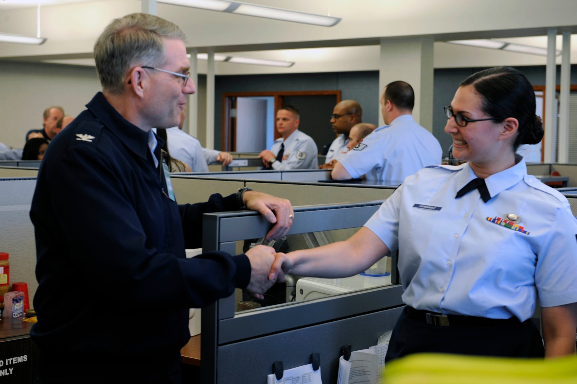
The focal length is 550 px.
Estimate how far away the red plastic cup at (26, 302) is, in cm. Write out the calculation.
Edge pixels: (21, 282), (24, 310)
Real size ≈ 11.0 cm
Apparent size = √((24 - 21)² + (310 - 282)²) = 28 px
Distance = focal length × real size / apparent size = 550 × 11.0 / 28 = 216.1 cm
